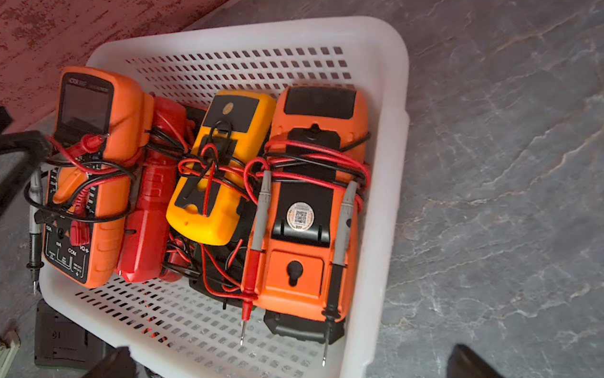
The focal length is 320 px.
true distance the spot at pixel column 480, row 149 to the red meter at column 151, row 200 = 0.298 m
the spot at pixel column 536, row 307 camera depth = 0.248 m
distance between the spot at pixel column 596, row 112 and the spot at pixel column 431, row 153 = 0.114 m
